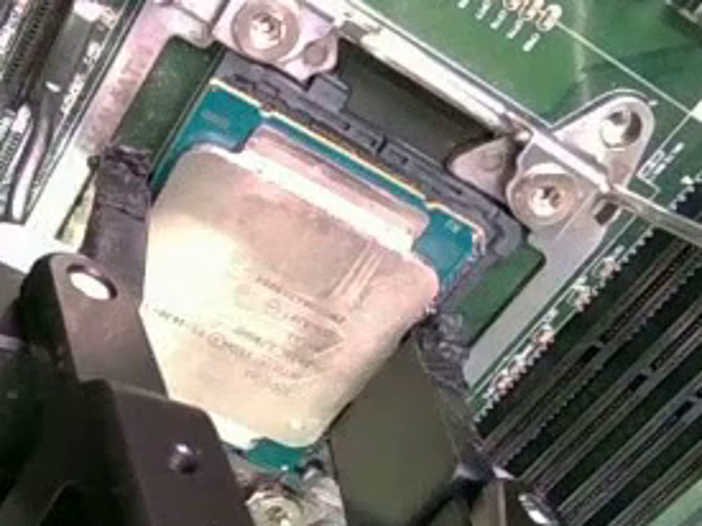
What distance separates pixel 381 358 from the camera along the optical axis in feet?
0.51

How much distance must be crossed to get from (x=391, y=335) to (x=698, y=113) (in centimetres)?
5.2

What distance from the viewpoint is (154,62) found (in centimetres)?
13.9

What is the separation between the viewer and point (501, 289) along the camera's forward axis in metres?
0.16

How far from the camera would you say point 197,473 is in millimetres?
82

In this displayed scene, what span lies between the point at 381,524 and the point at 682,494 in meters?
0.07

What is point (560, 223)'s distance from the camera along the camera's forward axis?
0.15 meters

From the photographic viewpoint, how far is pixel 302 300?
5.77 inches

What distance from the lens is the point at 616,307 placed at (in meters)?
0.16

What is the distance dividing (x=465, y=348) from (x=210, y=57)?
61mm

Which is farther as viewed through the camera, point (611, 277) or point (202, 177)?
point (611, 277)

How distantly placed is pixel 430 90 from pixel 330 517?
7.8 centimetres

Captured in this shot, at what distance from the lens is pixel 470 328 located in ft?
0.54

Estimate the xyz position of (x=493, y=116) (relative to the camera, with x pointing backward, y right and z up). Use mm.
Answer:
(-141, 18, 19)

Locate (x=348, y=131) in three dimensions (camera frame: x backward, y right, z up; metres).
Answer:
(-0.145, -0.001, 0.018)

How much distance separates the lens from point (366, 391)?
0.16 m

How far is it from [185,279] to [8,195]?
1.15 inches

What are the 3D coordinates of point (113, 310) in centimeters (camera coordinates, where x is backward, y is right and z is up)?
(-10.5, -2.5, -0.5)

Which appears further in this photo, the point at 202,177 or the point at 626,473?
the point at 626,473

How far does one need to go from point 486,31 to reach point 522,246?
0.108 ft
